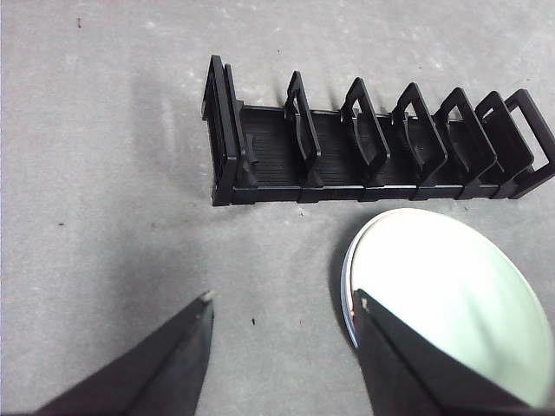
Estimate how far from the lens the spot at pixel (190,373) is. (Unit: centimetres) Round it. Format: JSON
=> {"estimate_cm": 10}
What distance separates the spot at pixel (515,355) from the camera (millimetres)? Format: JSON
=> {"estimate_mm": 368}
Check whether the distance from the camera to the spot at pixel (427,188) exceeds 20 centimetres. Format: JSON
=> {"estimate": true}
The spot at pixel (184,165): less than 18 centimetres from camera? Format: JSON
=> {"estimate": false}
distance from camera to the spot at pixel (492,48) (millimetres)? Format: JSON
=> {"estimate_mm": 680}
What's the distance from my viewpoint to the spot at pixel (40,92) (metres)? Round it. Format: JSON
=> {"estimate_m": 0.38}
